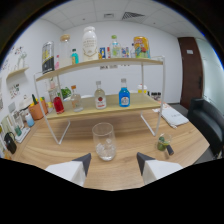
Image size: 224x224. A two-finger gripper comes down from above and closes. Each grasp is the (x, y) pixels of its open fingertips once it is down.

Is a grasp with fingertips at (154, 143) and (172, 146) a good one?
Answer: Yes

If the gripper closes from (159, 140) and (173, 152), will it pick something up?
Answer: No

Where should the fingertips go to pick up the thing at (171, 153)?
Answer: [[153, 144], [172, 144]]

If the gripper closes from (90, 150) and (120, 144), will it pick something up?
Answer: No

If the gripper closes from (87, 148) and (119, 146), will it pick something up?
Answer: No

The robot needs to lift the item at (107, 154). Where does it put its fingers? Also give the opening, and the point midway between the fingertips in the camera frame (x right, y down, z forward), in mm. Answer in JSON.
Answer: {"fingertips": [[90, 139], [117, 134]], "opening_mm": 85, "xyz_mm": [-25, 74, 258]}

